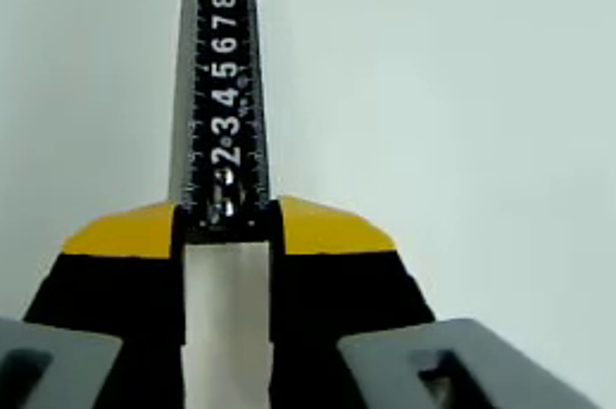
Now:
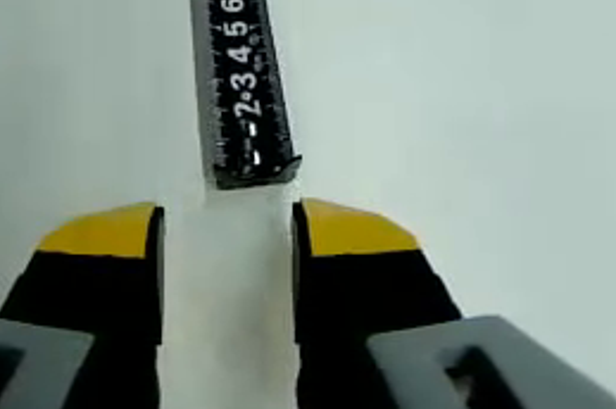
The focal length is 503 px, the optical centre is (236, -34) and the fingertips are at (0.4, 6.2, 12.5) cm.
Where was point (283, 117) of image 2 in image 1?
[264, 166]
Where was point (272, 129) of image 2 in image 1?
[250, 179]
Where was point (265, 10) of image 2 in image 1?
[257, 51]
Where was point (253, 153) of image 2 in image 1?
[225, 203]
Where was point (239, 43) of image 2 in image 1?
[225, 85]
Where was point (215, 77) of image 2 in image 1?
[194, 119]
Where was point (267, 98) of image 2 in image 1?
[249, 145]
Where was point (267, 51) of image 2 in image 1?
[254, 94]
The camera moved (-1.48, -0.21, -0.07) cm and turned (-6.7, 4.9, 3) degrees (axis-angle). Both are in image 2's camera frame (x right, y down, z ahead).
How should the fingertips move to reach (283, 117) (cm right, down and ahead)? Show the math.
In image 1: (264, 166)
Lens distortion: small
With the camera's turn undone = (264, 166) rotated by (6.7, -4.9, -3) degrees = (229, 100)
Parallax in x = 229 - 283 = -54 px
Pixels from centre = 229 - 236 = -7 px
Depth = (focal length * move right - pixels from centre * move ahead) / parallax = (503 * (-1.48) - (-7) * (-0.07)) / (-54) = (-744.44 - 0.49) / (-54) = -744.93 / (-54) = 13.8 cm
Right of the camera: about 1.3 cm
Down from the camera: about 4.3 cm
Offset = (right, down, depth) - fingertips = (1.3, 4.3, 13.8) - (0.4, 6.2, 12.5) = (0.9, -1.9, 1.3) cm
Is that point where the fingertips would close? no
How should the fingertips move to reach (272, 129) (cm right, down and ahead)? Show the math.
In image 1: (250, 179)
Lens distortion: large, but it has little effect on this depth
With the camera's turn undone = (250, 179) rotated by (6.7, -4.9, -3) degrees = (216, 113)
Parallax in x = 216 - 272 = -56 px
Pixels from centre = 216 - 236 = -20 px
Depth = (focal length * move right - pixels from centre * move ahead) / parallax = (503 * (-1.48) - (-20) * (-0.07)) / (-56) = (-744.44 - 1.4) / (-56) = -745.84 / (-56) = 13.3 cm
Right of the camera: about 1.0 cm
Down from the camera: about 4.5 cm
Offset = (right, down, depth) - fingertips = (1.0, 4.5, 13.3) - (0.4, 6.2, 12.5) = (0.6, -1.7, 0.8) cm
Is that point where the fingertips would close? maybe
